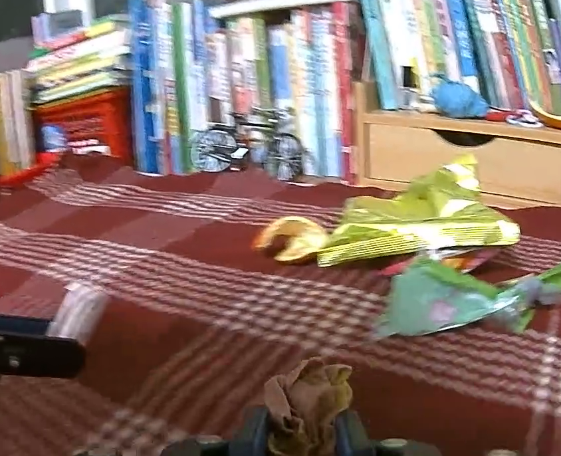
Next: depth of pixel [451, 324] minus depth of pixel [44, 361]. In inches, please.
About 3.1 in.

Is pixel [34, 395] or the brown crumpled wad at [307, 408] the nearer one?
the brown crumpled wad at [307, 408]

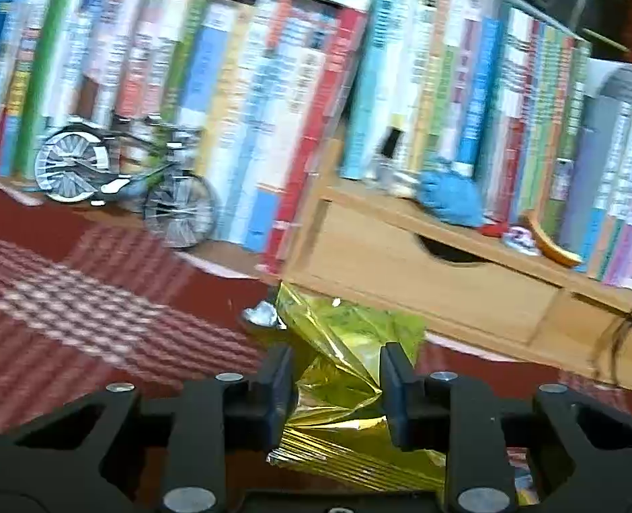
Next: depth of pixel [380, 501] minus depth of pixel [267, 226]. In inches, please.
About -14.2 in.

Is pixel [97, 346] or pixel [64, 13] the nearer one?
pixel [97, 346]

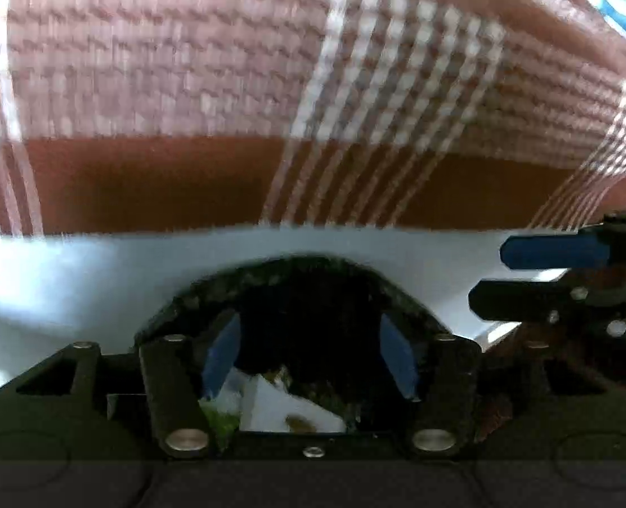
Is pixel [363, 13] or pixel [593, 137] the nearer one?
pixel [363, 13]

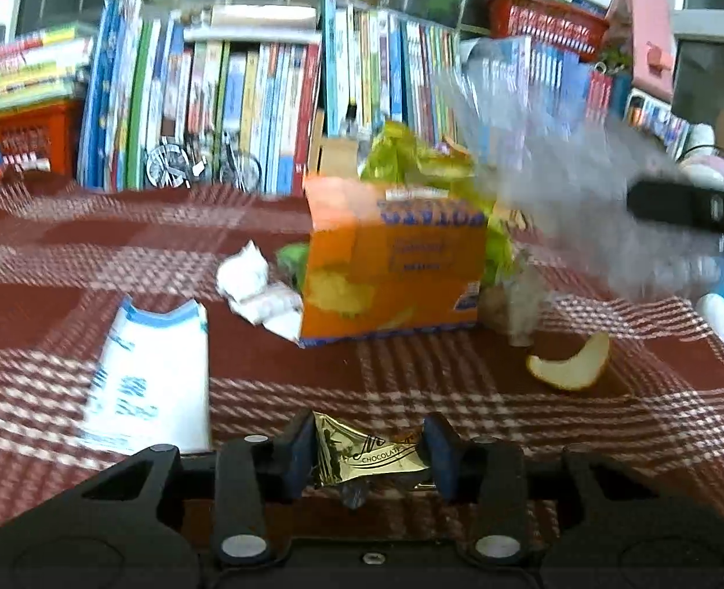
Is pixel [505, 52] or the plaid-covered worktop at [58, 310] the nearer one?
the plaid-covered worktop at [58, 310]

